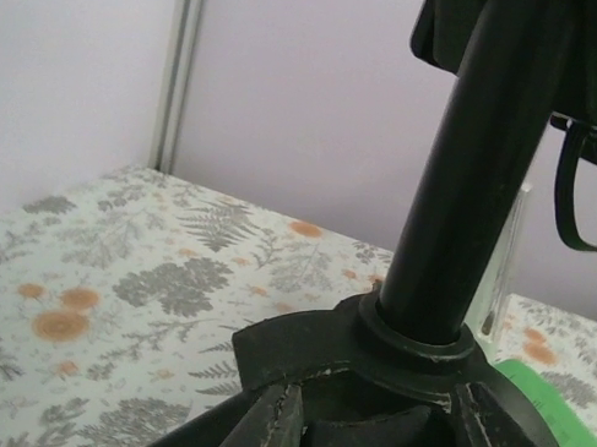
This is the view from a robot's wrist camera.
**Question:** Which half of the picture would contain the pole seen at (460, 212), left or right, after a flip that keeps the left and right edges where they are?
A: right
B: left
**Answer:** A: right

**Question:** If you rotated the image a full 360 degrees, which side of the pole seen at (460, 212) would the hub seen at (337, 353) be on, right or left?
A: left
B: right
**Answer:** A: left

